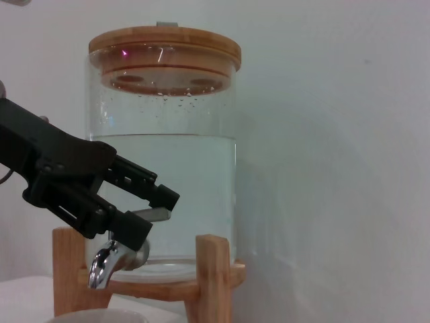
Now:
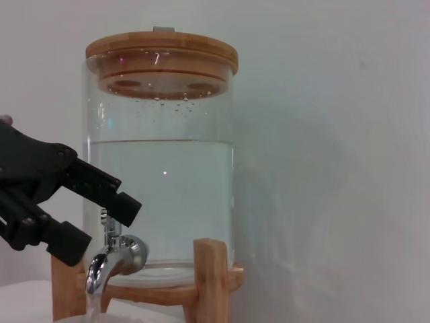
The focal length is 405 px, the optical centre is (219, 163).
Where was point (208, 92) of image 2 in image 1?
[211, 88]
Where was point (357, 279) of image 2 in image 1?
[359, 276]
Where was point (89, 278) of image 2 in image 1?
[92, 274]
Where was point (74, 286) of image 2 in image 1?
[76, 281]
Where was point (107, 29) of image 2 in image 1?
[109, 24]
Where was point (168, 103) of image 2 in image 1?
[171, 98]
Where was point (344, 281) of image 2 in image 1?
[345, 278]
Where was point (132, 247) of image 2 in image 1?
hidden
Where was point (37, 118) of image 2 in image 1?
[38, 113]
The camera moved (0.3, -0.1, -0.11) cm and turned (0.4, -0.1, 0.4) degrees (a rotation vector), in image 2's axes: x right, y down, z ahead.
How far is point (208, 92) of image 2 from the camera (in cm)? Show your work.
Match in image 1: (211, 88)
Lens distortion: small
Without the rotation = (211, 88) rotated by (-0.4, 0.1, -0.4) degrees = (211, 91)
Shift in x = 211 - 208 = 3 px, too small to triangulate
Depth by eye ~ 38.1 cm
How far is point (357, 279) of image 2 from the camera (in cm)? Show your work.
Match in image 1: (359, 276)
Lens distortion: small
Without the rotation = (359, 276) rotated by (-0.4, 0.1, -0.4) degrees = (361, 278)
Shift in x = 361 - 357 = 4 px, too small to triangulate
Depth by eye ~ 43.2 cm
